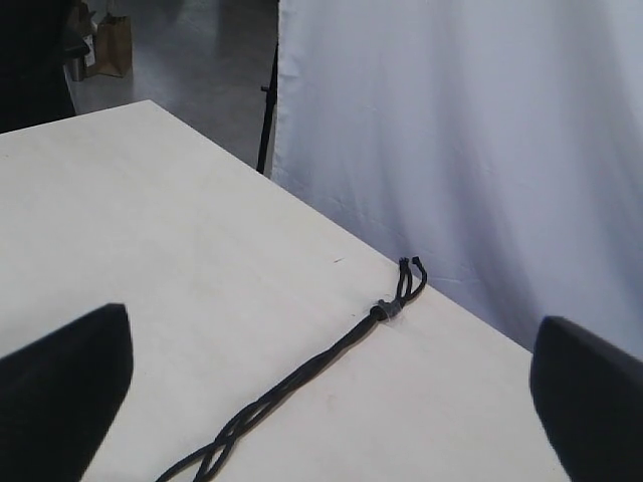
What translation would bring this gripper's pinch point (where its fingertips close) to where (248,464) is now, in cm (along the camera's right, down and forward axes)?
(-7.5, 21.3, 38.7)

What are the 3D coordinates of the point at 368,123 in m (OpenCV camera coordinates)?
(0.112, -0.234, 1.168)

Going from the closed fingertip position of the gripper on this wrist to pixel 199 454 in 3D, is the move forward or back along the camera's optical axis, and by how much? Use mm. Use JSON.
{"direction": "forward", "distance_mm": 377}

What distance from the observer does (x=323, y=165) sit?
1.31 meters

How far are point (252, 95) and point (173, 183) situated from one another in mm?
2156

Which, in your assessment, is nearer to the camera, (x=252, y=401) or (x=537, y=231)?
(x=252, y=401)

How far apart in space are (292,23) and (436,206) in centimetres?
57.4

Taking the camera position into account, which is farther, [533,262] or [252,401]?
[533,262]

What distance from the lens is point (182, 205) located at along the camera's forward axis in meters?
0.81

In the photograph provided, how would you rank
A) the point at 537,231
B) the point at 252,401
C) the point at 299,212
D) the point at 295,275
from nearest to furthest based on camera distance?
the point at 252,401, the point at 295,275, the point at 299,212, the point at 537,231

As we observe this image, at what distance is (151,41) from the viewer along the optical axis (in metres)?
3.23

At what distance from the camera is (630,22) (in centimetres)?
76.8

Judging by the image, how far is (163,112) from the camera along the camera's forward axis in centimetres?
104.8

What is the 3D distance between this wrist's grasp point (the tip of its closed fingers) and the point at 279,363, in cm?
51.4

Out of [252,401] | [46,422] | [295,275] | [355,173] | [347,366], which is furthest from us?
[355,173]

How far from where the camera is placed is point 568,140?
2.918 ft

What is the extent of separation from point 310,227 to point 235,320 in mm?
247

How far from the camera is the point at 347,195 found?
1276 millimetres

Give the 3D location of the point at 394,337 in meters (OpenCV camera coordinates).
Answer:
(0.102, 0.161, 0.686)

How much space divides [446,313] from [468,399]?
0.473 feet

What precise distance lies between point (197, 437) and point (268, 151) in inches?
40.63

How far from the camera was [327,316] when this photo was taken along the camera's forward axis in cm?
68.9

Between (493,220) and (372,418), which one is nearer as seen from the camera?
(372,418)

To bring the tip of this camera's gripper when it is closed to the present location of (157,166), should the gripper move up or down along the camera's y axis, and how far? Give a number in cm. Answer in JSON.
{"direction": "up", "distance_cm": 13.3}

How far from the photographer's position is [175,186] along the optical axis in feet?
2.80

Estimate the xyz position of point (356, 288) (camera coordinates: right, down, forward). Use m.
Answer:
(0.053, 0.101, 0.747)

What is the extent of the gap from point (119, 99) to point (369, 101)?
1849 millimetres
